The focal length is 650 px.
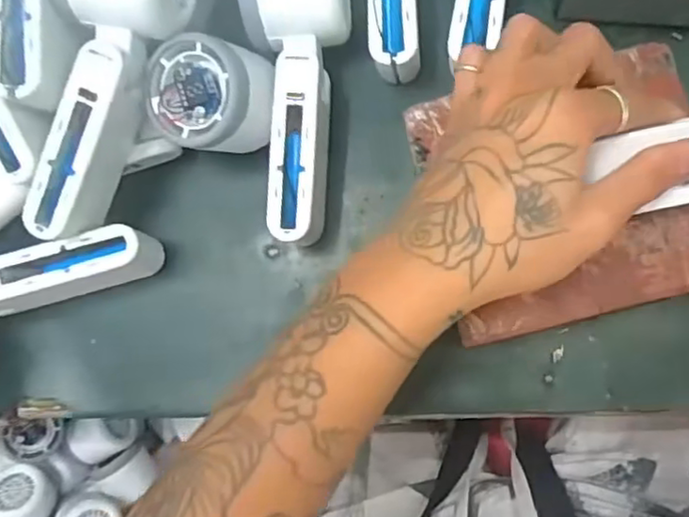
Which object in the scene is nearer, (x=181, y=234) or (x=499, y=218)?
(x=499, y=218)

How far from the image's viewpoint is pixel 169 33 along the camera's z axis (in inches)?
13.59

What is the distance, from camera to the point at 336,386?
0.267m

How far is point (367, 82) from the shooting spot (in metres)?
0.383

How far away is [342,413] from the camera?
0.881 feet

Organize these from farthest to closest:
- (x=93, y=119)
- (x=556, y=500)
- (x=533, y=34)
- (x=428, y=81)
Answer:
(x=556, y=500) > (x=428, y=81) > (x=93, y=119) > (x=533, y=34)

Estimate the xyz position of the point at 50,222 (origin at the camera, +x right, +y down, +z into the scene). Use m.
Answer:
(-0.144, -0.018, 0.347)

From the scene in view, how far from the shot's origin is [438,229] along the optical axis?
0.264 metres

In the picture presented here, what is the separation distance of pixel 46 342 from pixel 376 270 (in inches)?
8.51

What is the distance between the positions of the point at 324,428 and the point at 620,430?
33.4 centimetres

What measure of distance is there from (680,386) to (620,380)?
0.106 feet

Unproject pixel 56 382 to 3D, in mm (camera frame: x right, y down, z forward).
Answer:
(-154, 68, 381)

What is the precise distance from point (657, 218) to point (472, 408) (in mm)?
148

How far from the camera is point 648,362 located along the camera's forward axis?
1.112 feet

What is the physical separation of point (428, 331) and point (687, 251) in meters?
0.147

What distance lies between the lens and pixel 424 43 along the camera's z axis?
14.98 inches

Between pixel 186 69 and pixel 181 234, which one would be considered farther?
pixel 181 234

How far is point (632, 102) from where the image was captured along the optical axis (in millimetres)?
294

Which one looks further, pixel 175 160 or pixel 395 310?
pixel 175 160

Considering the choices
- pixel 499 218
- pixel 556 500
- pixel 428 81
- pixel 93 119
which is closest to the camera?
pixel 499 218

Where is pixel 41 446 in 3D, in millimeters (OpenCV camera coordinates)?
(-299, 190, 705)

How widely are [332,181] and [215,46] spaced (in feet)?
0.314

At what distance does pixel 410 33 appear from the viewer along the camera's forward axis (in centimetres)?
34.6
